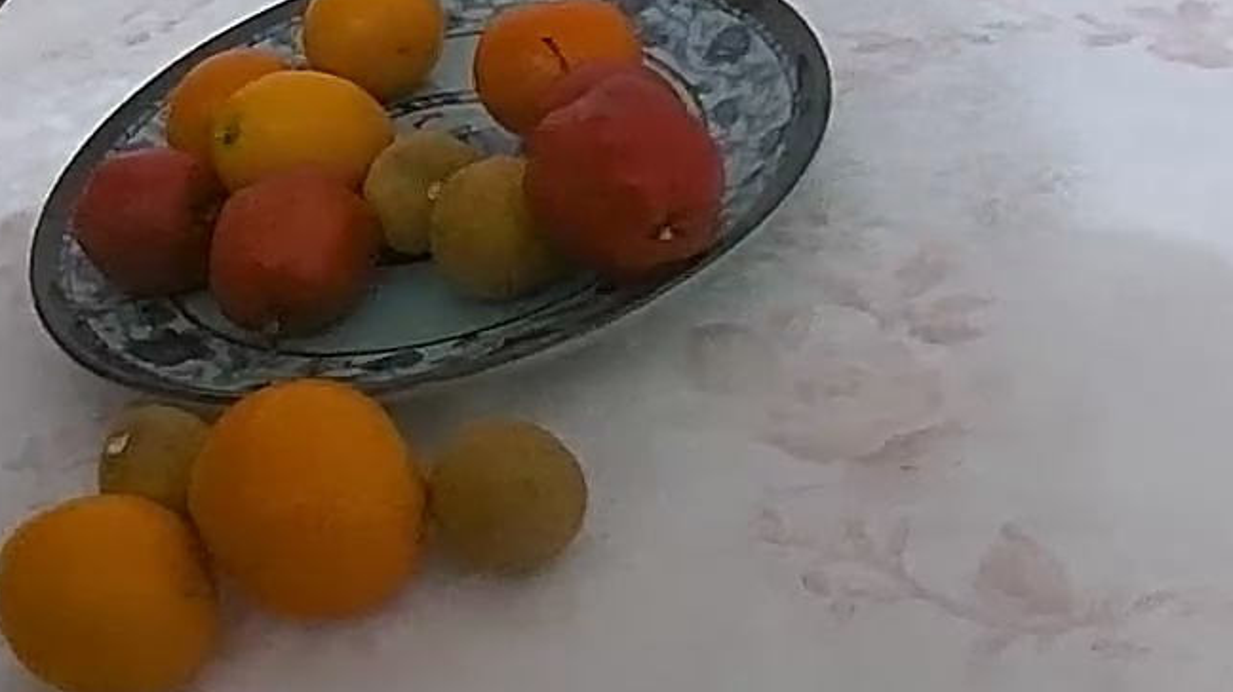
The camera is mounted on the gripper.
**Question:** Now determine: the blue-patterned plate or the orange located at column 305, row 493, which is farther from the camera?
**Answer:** the blue-patterned plate

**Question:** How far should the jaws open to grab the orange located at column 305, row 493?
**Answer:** 3.2 cm

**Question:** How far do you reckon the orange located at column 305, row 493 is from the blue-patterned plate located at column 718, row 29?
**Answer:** 16.2 cm

